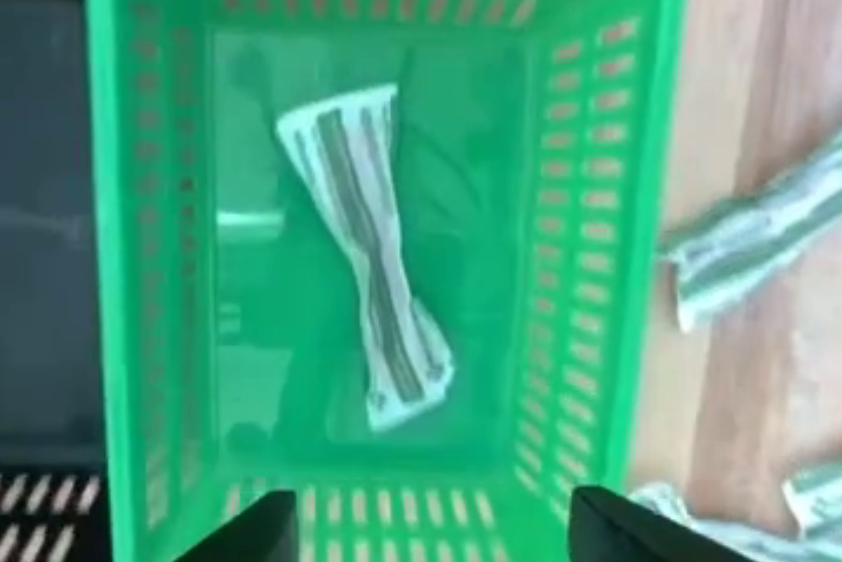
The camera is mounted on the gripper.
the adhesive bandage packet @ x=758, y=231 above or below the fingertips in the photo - above
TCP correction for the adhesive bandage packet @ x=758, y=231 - right: 3.8 inches / up: 0.9 inches
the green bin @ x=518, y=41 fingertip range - 5.4 inches
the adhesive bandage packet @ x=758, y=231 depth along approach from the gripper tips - 4.3 inches
